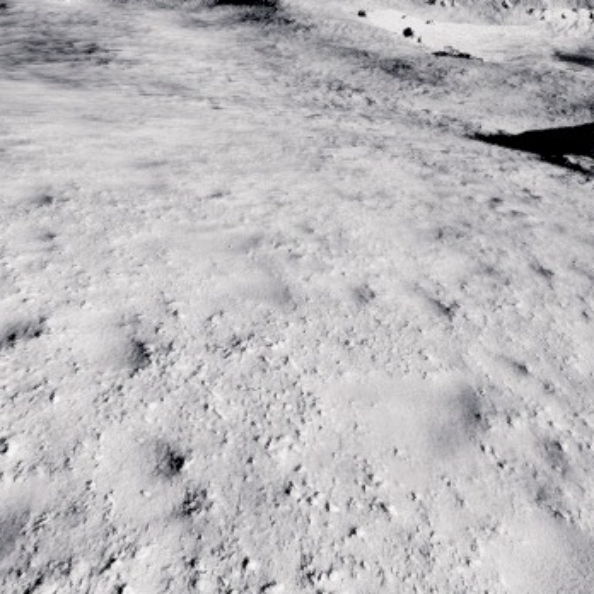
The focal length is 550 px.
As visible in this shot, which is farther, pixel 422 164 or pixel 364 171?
pixel 422 164

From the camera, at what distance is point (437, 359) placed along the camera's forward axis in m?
6.16

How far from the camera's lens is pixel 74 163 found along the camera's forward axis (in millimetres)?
9833

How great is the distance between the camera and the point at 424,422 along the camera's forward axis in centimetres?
507

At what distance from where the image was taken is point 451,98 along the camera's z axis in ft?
165

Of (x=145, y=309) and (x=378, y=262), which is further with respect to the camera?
(x=378, y=262)

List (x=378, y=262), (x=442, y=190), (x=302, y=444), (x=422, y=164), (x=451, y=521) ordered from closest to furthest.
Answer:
(x=451, y=521), (x=302, y=444), (x=378, y=262), (x=442, y=190), (x=422, y=164)

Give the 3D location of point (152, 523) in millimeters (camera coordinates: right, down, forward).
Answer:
(-907, 1386, 3490)

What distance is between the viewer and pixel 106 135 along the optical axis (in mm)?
12415

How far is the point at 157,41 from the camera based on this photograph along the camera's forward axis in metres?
66.5

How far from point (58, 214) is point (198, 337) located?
348cm

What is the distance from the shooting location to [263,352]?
551cm

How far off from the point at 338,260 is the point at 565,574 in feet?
16.6

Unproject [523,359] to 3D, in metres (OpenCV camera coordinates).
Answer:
(2.60, 0.68, 6.61)

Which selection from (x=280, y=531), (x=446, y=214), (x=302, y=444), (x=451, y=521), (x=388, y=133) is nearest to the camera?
(x=280, y=531)

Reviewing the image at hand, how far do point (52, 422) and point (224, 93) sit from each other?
29.7 metres

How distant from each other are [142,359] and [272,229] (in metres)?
4.37

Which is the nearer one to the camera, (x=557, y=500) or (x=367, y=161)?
(x=557, y=500)

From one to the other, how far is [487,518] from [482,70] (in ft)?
244

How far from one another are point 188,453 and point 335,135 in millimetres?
18559

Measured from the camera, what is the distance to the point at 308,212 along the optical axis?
10144 millimetres

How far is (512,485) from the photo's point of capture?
15.1 ft

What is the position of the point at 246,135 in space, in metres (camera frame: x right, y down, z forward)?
(-1.59, -5.07, 16.51)
